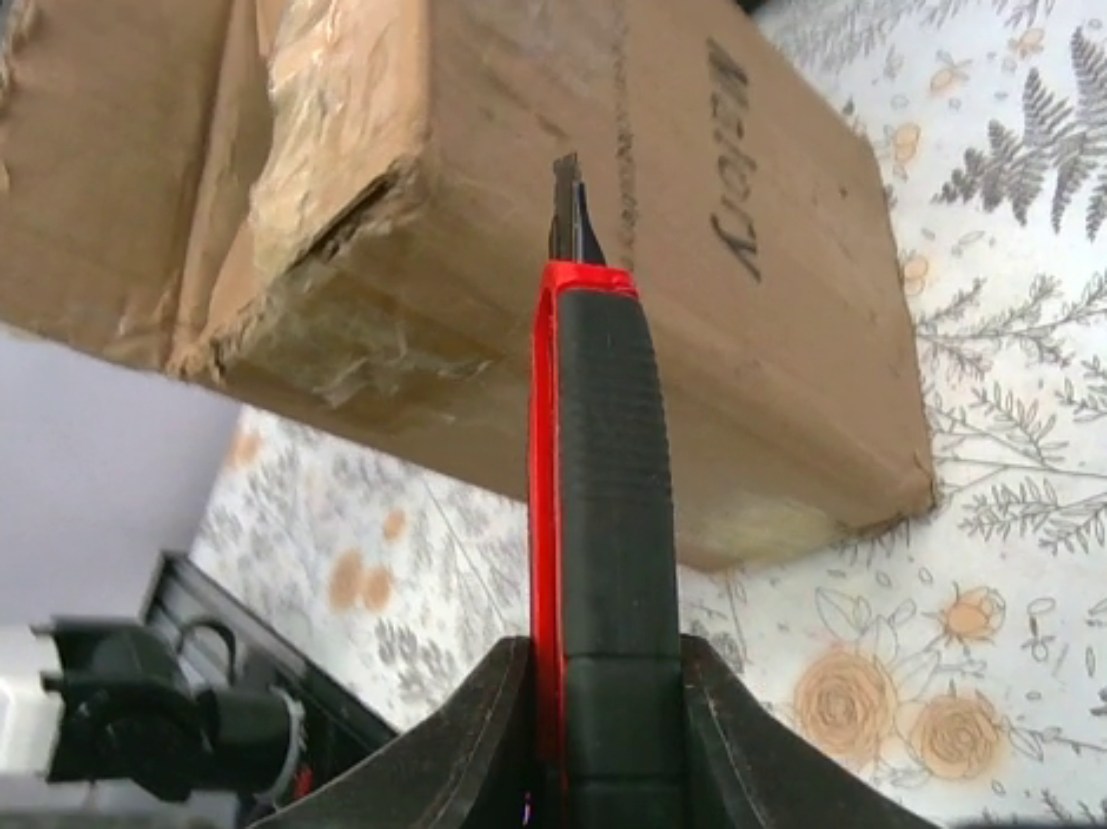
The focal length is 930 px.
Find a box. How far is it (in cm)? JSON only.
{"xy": [309, 236], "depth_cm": 18.3}
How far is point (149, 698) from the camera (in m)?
0.469
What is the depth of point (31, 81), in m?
0.225
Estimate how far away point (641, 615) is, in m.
0.125
